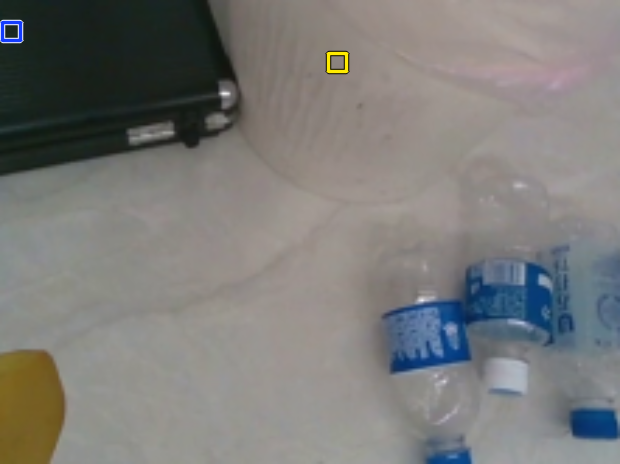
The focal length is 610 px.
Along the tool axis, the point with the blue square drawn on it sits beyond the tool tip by thirty-four centimetres.
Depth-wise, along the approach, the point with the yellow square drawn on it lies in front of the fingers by twenty-five centimetres.
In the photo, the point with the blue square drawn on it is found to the left of the gripper.
